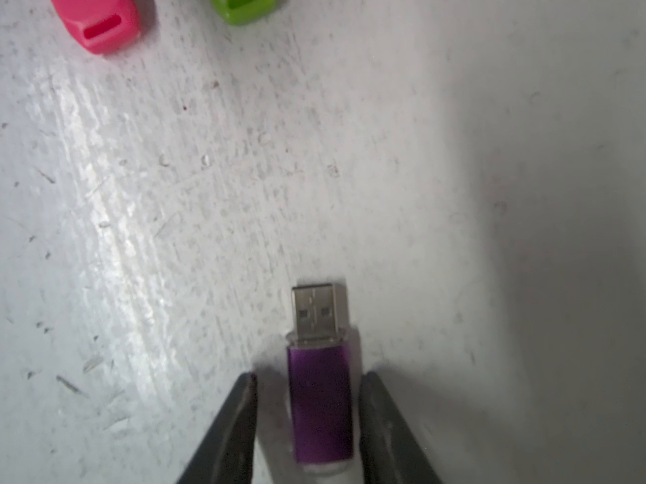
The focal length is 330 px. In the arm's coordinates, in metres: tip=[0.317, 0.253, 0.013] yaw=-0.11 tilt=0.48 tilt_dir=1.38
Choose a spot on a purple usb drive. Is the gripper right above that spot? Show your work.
Purple usb drive: at (320, 411)
Where the gripper would land: (310, 390)
Gap right in the picture ≈ 0.002 m
Gap up in the picture ≈ -0.003 m
Picture right, in the arm's axes = (cos(yaw), sin(yaw)) = (cos(-0.11), sin(-0.11)) = (0.994, -0.110)
Picture up, in the arm's axes = (-sin(yaw), cos(yaw)) = (0.110, 0.994)
Move = gap right × picture right + gap up × picture up = 0.002 × (0.994, -0.110) + (-0.003) × (0.110, 0.994) = (0.002, -0.003) m
Target = tip + move = (0.317, 0.253) + (0.002, -0.003) = (0.319, 0.250) m
Distance to move = √(0.002² + (-0.003)²) = 0.004 m
Lined up (within 0.02 m)? 0.004 < 0.02, so yes
